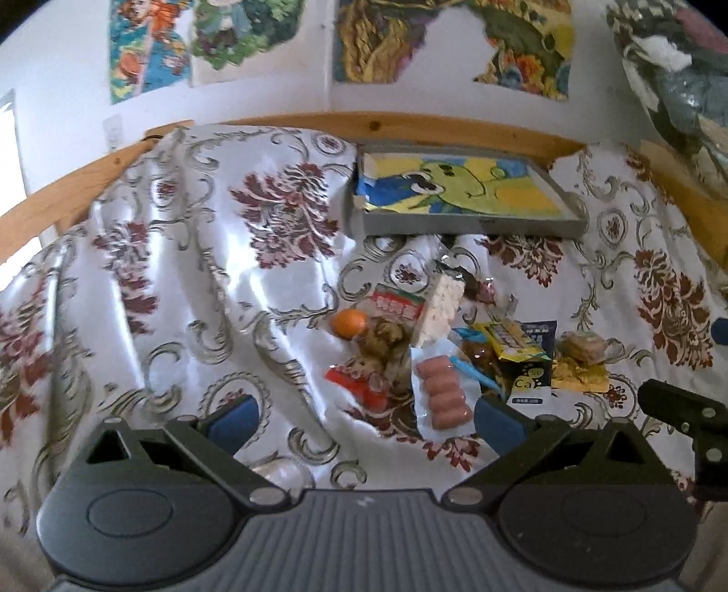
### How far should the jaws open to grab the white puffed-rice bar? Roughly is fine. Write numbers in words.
three centimetres

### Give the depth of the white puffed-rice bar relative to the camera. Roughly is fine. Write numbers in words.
thirty-three centimetres

